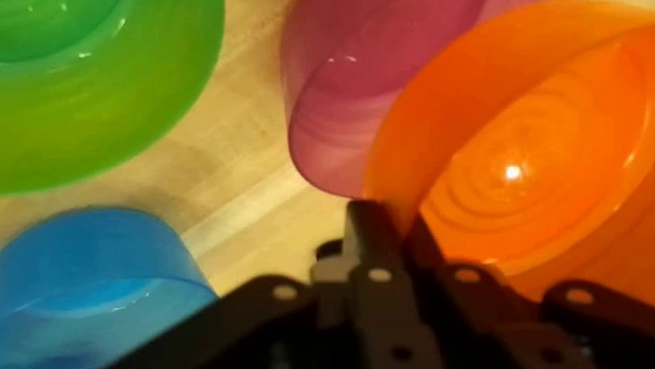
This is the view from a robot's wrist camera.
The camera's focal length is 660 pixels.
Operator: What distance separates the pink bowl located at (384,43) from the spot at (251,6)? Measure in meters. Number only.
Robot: 0.062
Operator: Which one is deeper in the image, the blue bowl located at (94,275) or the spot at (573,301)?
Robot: blue bowl located at (94,275)
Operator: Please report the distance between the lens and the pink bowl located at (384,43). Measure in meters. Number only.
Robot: 0.276
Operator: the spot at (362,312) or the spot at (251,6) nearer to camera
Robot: spot at (362,312)
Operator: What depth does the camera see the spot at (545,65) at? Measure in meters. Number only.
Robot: 0.139
